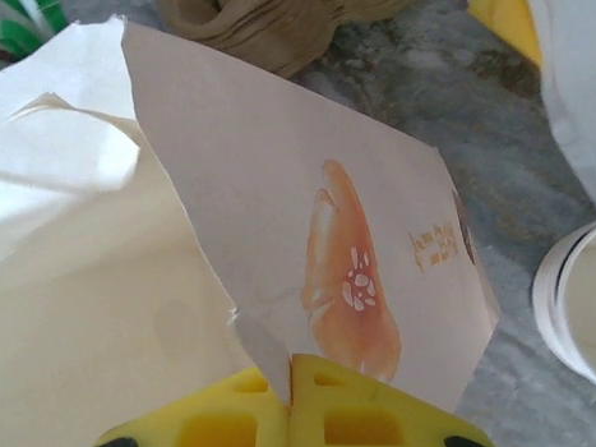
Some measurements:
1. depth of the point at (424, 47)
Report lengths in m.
approx. 0.43 metres
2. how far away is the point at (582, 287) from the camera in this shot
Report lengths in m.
approx. 0.32 metres
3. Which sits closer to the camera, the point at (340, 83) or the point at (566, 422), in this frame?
the point at (566, 422)
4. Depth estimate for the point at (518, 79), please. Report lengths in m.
approx. 0.41 metres
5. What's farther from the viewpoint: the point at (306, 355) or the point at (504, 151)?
the point at (504, 151)
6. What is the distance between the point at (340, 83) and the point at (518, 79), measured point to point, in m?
approx. 0.15 metres
